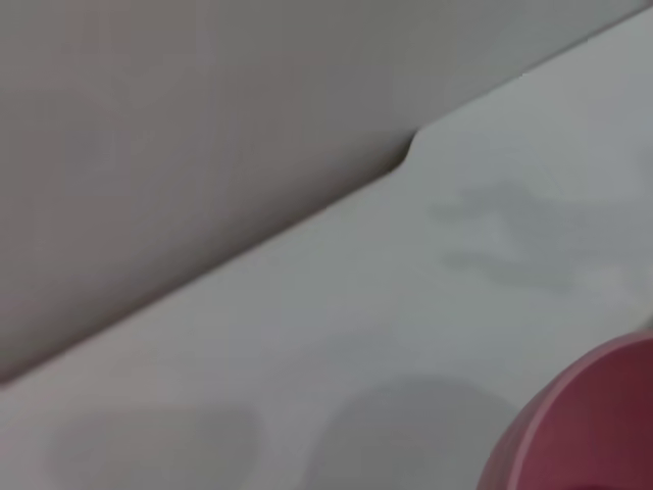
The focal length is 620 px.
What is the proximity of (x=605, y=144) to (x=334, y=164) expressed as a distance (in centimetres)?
22.8

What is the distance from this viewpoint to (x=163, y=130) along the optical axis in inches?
12.49

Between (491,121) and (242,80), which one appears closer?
(242,80)

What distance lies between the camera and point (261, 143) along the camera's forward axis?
1.231 ft

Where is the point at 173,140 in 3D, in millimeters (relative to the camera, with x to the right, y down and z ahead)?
(-76, -56, 326)

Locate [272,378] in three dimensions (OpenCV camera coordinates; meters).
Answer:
(-0.026, 0.074, 0.352)

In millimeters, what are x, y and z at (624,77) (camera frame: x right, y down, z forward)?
(272, -153, 561)

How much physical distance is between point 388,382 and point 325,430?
0.05 m

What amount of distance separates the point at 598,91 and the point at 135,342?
43.7 centimetres

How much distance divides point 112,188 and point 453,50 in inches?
10.27

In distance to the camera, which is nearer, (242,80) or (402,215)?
(242,80)

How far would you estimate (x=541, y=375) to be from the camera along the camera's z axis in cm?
37.1

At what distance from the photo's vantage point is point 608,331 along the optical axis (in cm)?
39.4

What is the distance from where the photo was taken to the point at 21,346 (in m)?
0.36

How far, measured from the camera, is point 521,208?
45.0 cm

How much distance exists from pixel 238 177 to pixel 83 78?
0.421 ft

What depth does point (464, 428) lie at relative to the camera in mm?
345

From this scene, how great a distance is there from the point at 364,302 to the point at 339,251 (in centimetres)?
4.2

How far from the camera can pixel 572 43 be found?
57.5 centimetres

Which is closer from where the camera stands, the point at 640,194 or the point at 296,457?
the point at 296,457

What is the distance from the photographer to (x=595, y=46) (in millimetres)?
585
